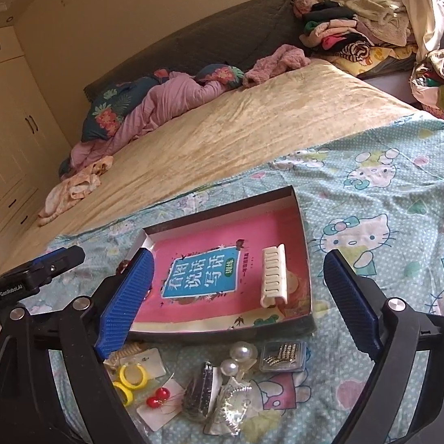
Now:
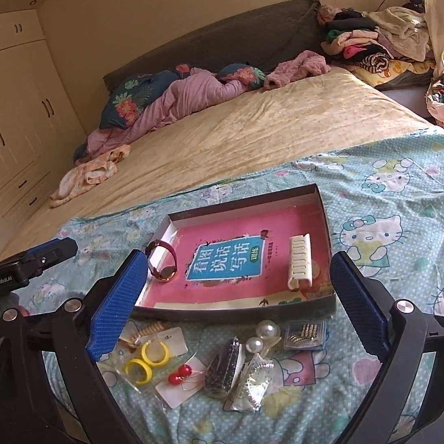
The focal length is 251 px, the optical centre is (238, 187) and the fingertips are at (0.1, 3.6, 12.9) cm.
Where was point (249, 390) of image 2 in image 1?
[226, 415]
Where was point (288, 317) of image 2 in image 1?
[266, 336]
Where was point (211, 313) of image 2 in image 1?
[185, 335]
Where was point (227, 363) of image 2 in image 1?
[201, 388]
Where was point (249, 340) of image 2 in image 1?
[223, 363]
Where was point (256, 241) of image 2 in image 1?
[231, 252]
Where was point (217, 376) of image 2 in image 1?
[193, 400]
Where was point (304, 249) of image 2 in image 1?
[278, 263]
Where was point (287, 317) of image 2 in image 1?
[265, 336]
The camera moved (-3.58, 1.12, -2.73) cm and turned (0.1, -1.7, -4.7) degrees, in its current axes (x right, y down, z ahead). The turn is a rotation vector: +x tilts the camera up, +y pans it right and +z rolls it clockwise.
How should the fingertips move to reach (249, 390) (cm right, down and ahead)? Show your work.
Match in image 1: (226, 415)
Lens distortion: too large to triangulate
Depth by eye: about 19.2 cm
Right of the camera: about 1.1 cm
Down from the camera: about 20.6 cm
From the fingertips = (right, down, depth) - fingertips = (1.1, 20.6, 19.2) - (0.1, 3.6, 12.9) = (1.0, 17.0, 6.3) cm
Between the fingers? no
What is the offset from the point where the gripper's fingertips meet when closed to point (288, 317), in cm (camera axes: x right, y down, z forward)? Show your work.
Match in image 1: (266, 336)
Lens distortion: too large to triangulate
Depth by eye: about 25.1 cm
Right of the camera: about 5.6 cm
Down from the camera: about 14.6 cm
From the fingertips = (right, down, depth) - fingertips = (5.6, 14.6, 25.1) - (0.1, 3.6, 12.9) = (5.5, 11.0, 12.2) cm
Between the fingers? no
